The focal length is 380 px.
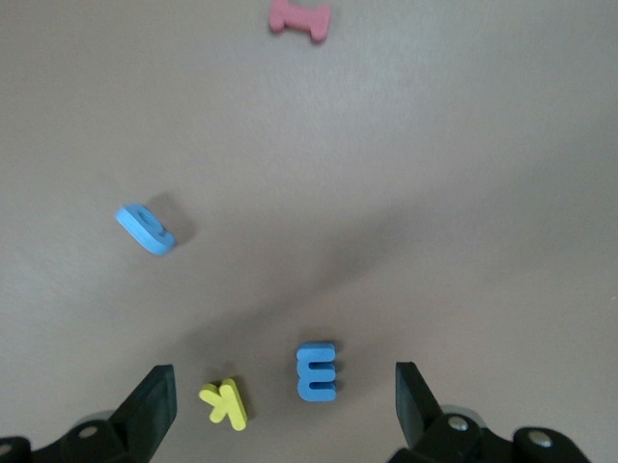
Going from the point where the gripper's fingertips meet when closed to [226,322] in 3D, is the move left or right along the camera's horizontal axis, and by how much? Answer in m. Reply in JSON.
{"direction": "left", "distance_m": 0.043}

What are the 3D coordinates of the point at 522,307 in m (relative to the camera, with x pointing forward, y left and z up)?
(0.236, -0.134, -0.047)

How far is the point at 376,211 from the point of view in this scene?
0.225 metres

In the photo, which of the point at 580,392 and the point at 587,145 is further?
the point at 580,392

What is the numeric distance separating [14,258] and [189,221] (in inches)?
4.44

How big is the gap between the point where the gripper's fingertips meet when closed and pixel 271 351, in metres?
0.081

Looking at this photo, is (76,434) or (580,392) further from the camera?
(580,392)

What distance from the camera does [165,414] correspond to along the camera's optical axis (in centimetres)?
13.7

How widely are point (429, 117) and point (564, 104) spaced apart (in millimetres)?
78

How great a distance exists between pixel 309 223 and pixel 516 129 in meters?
0.132

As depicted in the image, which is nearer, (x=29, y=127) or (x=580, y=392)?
(x=29, y=127)

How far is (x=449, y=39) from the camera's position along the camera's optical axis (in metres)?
0.207

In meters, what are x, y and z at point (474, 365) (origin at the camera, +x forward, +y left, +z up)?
(0.243, -0.107, -0.087)

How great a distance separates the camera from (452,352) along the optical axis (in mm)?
241

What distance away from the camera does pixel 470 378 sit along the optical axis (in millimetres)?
245

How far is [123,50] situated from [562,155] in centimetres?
26.0

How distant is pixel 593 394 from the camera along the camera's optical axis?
9.68 inches

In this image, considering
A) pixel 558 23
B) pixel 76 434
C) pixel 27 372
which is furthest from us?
pixel 27 372

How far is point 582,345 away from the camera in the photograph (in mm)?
240

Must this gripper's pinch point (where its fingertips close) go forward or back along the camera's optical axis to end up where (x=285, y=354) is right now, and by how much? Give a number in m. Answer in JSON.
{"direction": "forward", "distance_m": 0.078}

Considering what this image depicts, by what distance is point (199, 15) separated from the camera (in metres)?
0.205

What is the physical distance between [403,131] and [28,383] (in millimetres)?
289

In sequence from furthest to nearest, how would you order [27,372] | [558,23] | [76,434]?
[27,372] → [558,23] → [76,434]

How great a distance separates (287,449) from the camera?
0.835ft

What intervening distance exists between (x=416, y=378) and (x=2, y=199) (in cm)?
25.1

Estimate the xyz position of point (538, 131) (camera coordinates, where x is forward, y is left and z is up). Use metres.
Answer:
(0.216, -0.132, 0.059)

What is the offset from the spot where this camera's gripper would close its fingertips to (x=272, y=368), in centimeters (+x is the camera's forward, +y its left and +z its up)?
(8.0, 1.4, -2.9)
